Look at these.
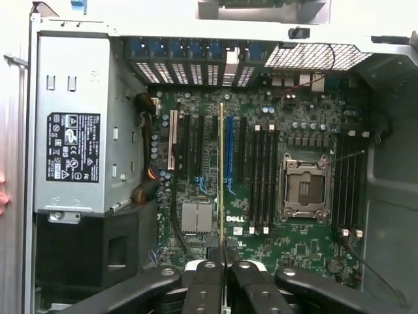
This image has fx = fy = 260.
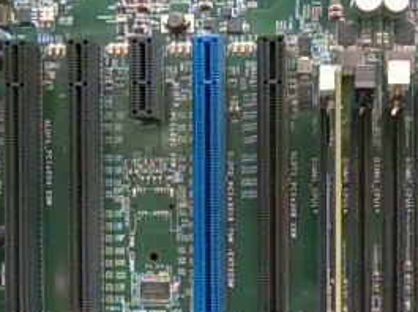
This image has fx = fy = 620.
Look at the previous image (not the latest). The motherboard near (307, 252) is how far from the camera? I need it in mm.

385 mm

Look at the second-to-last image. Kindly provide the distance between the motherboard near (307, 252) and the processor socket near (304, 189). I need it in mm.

95 mm

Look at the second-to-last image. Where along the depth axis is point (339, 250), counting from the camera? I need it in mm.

385 mm

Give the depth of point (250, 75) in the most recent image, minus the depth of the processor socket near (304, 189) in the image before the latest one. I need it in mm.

-174 mm

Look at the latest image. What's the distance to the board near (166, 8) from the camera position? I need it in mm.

213 mm

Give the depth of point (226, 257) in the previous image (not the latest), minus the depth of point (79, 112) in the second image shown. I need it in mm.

-87 mm

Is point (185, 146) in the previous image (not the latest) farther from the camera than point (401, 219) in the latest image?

Yes

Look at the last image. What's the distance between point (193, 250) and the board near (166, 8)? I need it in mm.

80 mm

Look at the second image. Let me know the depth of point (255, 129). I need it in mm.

205 mm

